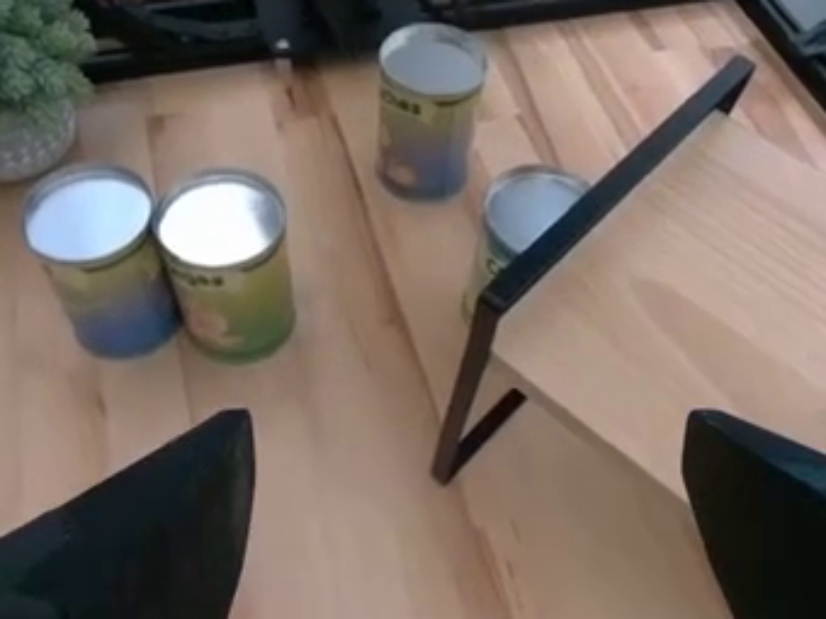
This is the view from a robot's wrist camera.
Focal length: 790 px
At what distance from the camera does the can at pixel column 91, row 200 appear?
41.2 cm
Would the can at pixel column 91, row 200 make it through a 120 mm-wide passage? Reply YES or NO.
YES
